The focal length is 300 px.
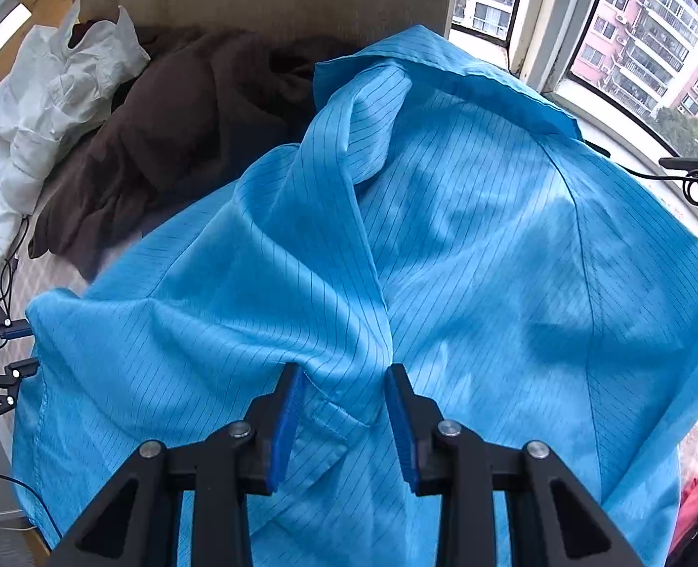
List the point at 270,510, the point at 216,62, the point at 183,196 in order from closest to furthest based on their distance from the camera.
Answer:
the point at 270,510 → the point at 216,62 → the point at 183,196

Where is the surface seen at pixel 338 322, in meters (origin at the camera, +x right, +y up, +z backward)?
(-0.004, -0.016, -0.123)

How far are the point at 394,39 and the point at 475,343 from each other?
0.592ft

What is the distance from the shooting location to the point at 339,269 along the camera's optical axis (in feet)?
0.426

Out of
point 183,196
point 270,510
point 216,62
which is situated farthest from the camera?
point 183,196

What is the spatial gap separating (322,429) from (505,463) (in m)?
0.075

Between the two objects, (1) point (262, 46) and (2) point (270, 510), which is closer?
(2) point (270, 510)

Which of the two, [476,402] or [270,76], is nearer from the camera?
[476,402]

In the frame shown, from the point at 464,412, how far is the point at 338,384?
6.4cm

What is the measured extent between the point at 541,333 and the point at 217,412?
0.554ft

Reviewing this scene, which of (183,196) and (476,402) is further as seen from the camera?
(183,196)

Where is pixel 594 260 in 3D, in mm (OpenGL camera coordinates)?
(140, 14, -132)

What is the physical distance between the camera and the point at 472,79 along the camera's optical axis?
0.138 metres

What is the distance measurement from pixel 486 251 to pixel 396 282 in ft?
0.157

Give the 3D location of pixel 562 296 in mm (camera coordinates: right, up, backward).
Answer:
(115, -6, -135)

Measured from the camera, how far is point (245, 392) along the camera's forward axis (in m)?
0.125

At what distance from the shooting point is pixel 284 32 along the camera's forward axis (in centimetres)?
15.8

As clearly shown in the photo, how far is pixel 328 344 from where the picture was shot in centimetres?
12.4

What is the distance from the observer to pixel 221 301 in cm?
14.4

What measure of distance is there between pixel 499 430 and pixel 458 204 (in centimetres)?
11.5

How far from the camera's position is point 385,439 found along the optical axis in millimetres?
117

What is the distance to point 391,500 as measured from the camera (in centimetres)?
10.8

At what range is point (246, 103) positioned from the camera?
0.170 meters
